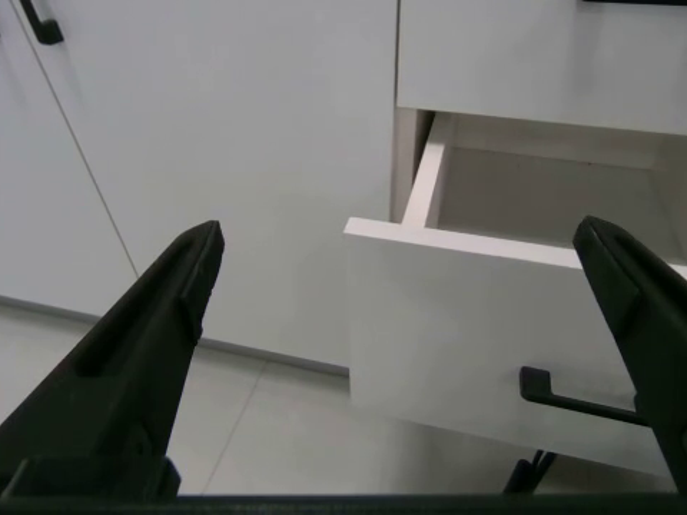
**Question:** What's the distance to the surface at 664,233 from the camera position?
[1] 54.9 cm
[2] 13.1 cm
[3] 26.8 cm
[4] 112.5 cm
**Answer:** [1]

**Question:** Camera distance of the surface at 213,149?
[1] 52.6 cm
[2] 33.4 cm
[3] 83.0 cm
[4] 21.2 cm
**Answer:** [1]

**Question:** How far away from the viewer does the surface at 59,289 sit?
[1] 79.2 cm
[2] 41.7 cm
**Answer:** [1]

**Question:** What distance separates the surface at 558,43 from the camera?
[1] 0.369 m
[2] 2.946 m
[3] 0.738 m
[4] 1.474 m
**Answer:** [1]

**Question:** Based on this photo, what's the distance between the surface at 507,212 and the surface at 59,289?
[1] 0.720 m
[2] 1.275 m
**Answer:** [1]

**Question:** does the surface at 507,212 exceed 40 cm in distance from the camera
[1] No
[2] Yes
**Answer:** [2]

